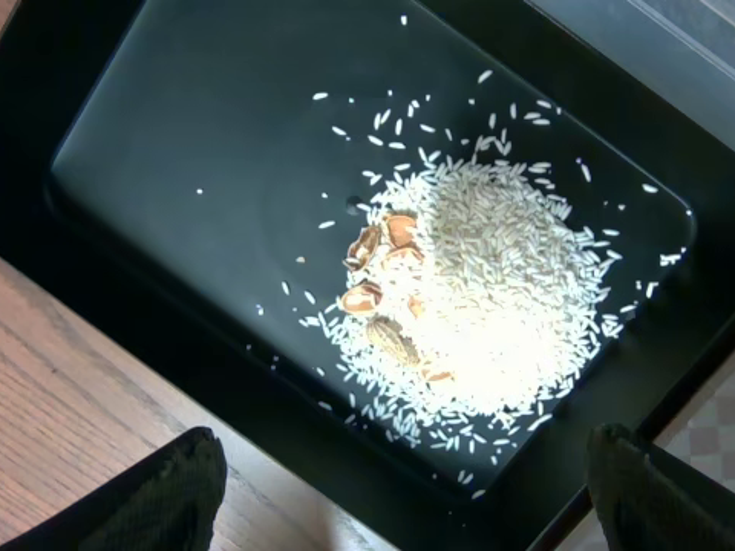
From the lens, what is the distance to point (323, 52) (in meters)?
0.210

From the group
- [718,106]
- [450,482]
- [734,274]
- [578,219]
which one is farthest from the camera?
[450,482]

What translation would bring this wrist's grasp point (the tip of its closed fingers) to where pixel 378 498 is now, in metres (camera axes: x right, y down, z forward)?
(-0.001, 0.058, 0.110)

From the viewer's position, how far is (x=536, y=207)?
7.96 inches

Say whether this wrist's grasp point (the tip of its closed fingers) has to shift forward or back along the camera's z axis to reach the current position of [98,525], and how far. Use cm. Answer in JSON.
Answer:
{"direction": "back", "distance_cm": 3.0}

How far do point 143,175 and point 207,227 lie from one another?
0.037m

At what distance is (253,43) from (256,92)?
0.067ft

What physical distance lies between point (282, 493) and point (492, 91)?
0.679 ft

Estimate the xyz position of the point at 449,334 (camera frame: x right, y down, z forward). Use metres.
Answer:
(0.035, 0.025, 0.212)

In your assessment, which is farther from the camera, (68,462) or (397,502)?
(68,462)

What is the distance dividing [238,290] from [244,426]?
63 millimetres

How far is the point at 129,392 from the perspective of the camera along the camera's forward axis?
0.811 feet

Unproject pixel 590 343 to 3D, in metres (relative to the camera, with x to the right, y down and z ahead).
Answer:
(0.096, 0.029, 0.207)

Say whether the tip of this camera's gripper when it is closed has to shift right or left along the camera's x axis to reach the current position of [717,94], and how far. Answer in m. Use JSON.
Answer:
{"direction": "right", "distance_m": 0.095}

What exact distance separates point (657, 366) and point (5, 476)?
1.031 ft

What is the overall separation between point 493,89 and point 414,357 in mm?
117

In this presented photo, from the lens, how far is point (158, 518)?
7.9 centimetres

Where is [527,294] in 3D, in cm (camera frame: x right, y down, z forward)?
(6.7, 0.8, 20.6)

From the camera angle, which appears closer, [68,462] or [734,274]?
[734,274]

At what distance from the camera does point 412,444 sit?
22.5cm

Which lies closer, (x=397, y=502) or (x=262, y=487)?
(x=397, y=502)

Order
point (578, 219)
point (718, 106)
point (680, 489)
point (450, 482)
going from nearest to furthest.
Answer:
1. point (680, 489)
2. point (718, 106)
3. point (578, 219)
4. point (450, 482)

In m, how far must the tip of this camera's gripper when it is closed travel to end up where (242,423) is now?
0.117

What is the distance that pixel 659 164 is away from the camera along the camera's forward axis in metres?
0.188

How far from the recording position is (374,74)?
207mm

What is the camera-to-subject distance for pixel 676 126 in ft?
0.534

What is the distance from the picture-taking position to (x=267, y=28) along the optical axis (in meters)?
0.212
